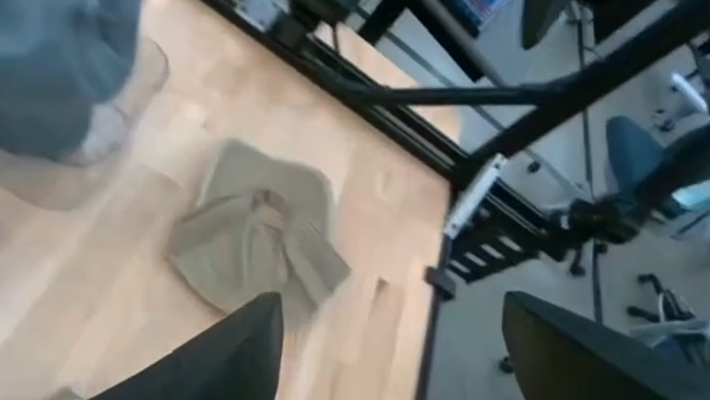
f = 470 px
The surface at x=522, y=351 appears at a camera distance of 9.5 centimeters.
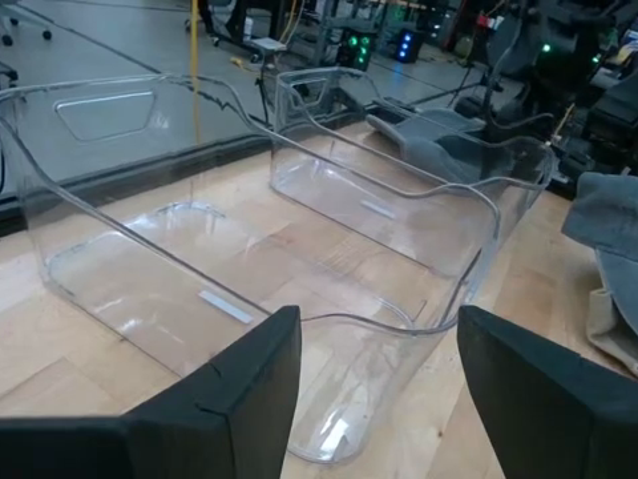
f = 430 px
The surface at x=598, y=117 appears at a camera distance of 60.0 centimeters.
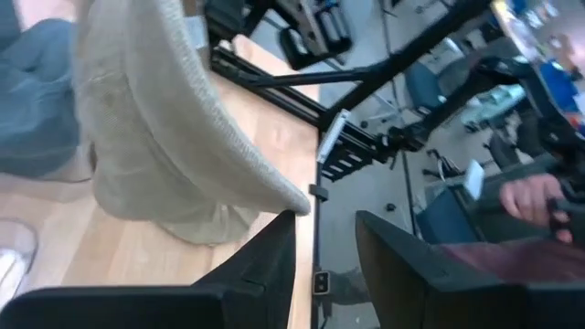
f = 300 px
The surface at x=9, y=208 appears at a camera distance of 38.2 centimeters.
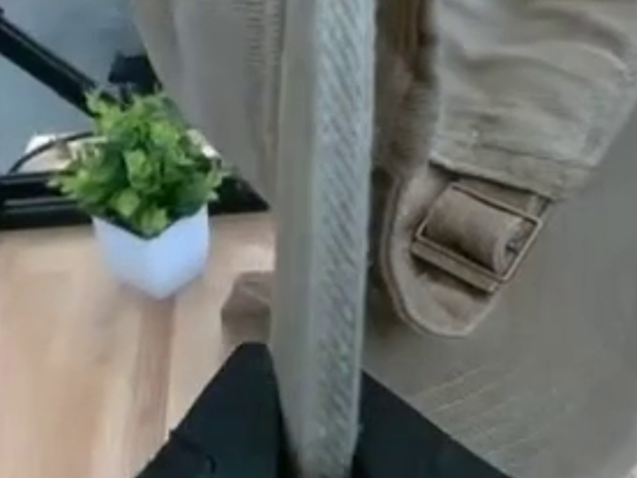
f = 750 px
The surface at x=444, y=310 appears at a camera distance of 15.9 centimeters.
